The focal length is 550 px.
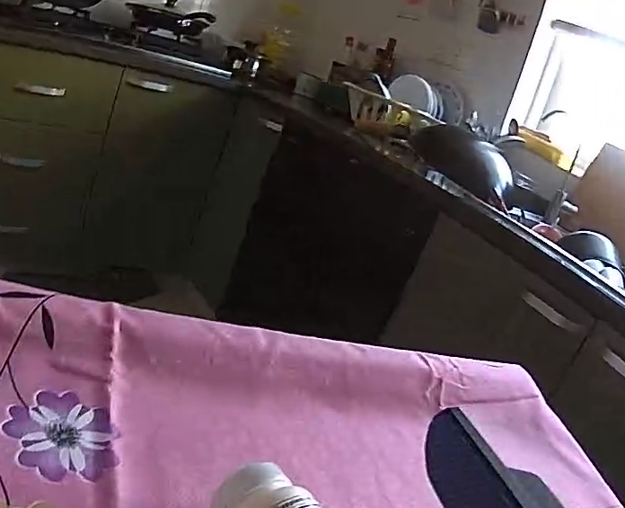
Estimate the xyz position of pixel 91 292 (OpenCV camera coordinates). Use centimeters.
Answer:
(-68.7, 12.1, 162.6)

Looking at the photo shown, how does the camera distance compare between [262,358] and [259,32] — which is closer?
[262,358]

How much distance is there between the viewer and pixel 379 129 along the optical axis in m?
1.410

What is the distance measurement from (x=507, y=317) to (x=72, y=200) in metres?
1.253

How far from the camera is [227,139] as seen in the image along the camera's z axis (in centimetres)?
173.4

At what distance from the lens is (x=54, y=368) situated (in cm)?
29.0

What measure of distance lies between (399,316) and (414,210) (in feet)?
0.726

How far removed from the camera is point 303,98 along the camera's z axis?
1.903 m

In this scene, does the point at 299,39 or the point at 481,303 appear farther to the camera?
the point at 299,39

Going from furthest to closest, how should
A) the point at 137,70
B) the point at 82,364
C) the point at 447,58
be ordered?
the point at 447,58, the point at 137,70, the point at 82,364

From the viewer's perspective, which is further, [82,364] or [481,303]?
[481,303]

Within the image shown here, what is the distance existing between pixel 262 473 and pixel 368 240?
1.022 meters

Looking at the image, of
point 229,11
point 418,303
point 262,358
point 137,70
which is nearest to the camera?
point 262,358

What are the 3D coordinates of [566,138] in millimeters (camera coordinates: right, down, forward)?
(757, -329, 1482)

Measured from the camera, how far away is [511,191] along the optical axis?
4.218ft

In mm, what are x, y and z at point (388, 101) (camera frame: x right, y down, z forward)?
(222, -421, 1500)

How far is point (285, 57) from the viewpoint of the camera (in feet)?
7.022

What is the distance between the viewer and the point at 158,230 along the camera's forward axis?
1757mm

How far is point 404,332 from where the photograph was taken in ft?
3.729

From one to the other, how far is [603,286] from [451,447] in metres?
0.890

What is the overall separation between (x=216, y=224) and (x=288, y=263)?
398 mm

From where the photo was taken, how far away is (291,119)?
4.880 ft

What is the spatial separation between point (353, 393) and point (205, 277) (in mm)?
1433
